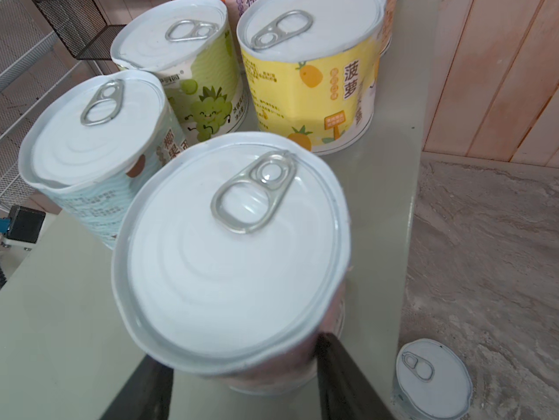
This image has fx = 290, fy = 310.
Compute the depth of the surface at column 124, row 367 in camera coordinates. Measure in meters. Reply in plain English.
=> The surface at column 124, row 367 is at a depth of 0.132 m.
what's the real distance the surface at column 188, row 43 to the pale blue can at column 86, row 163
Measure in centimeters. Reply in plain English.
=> The actual distance between the surface at column 188, row 43 and the pale blue can at column 86, row 163 is close to 8.6 cm.
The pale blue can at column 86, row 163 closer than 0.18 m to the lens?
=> yes
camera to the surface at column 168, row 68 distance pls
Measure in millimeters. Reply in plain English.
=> From the viewpoint of this photo, the surface at column 168, row 68 is 146 mm away.
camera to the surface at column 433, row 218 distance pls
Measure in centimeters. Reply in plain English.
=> The surface at column 433, row 218 lies at roughly 53.6 cm from the camera.
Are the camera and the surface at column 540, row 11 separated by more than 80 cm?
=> no
